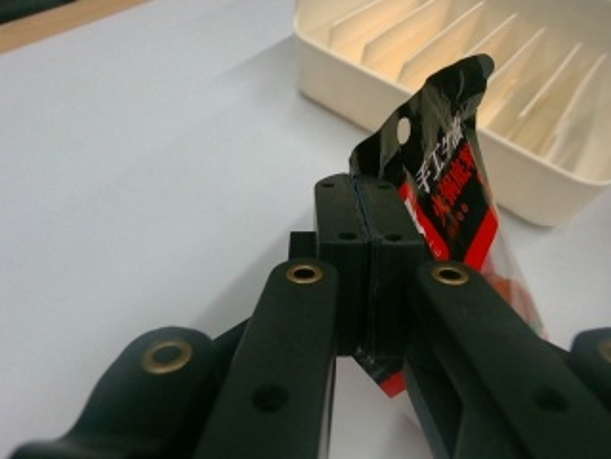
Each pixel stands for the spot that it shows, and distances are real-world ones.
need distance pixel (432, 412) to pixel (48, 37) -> 0.420m
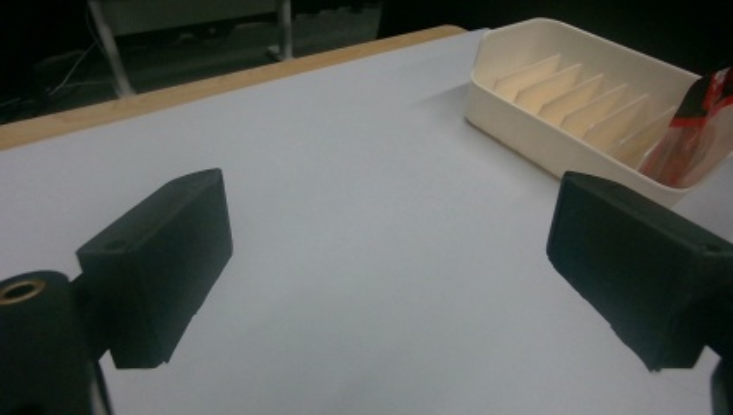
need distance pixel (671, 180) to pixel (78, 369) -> 0.392m
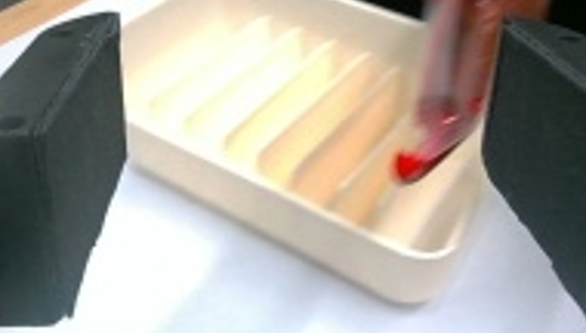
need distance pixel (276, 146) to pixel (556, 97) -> 0.293m
